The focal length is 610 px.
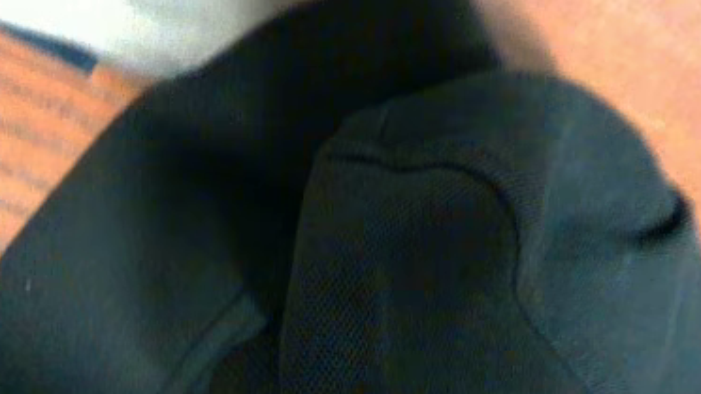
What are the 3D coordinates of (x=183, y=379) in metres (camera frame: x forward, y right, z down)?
(0.174, -0.049, 0.054)

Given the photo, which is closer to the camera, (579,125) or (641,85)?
(579,125)

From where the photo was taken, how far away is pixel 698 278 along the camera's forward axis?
0.229 metres

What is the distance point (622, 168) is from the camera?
0.220m

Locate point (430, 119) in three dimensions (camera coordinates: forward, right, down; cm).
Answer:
(19.3, 2.4, -2.3)

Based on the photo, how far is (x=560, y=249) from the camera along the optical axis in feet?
0.661

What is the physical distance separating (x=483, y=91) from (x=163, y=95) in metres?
0.100

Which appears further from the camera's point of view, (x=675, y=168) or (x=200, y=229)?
(x=675, y=168)

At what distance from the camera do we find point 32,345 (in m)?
0.166

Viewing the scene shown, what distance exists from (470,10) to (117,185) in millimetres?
131

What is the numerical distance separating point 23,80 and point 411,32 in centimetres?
12.2

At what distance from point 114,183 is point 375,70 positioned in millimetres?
90

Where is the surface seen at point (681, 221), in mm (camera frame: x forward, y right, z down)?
(226, 117, 9)

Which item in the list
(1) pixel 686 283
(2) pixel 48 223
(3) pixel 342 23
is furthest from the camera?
(1) pixel 686 283

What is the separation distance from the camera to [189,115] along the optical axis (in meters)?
0.187

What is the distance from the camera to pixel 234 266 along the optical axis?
184 mm

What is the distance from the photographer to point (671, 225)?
0.224 meters

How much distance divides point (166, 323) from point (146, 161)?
49mm

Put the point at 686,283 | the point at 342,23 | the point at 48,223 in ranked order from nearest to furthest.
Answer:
the point at 48,223, the point at 342,23, the point at 686,283

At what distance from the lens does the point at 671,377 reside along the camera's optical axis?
8.51 inches

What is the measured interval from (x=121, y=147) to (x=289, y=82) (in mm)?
55

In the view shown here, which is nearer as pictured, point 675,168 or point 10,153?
point 10,153

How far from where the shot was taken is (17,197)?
0.569ft
